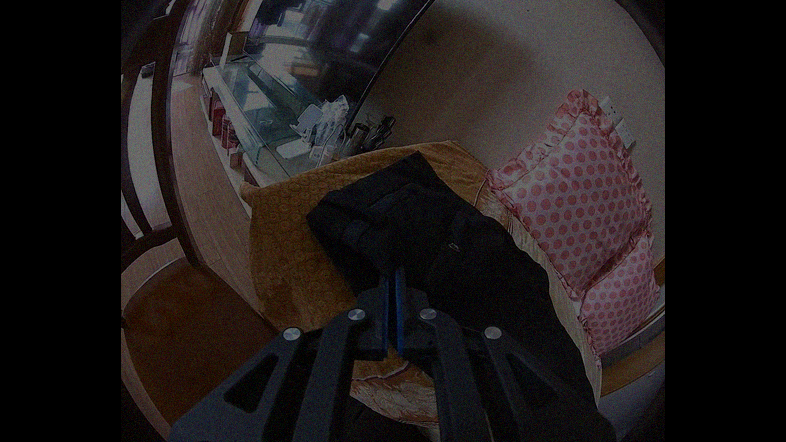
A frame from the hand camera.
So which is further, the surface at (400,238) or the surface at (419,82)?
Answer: surface at (419,82)
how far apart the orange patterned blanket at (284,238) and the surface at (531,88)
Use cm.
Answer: 70.5
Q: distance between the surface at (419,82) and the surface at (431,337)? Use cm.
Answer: 75.4
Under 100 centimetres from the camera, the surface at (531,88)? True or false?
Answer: True.
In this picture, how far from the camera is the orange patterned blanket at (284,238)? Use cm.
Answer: 15.1
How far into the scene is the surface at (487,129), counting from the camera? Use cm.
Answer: 56.5
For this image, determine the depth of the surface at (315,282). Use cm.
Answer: 14.4
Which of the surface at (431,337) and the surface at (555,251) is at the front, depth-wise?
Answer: surface at (431,337)
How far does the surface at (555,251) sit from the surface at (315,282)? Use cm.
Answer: 58.5
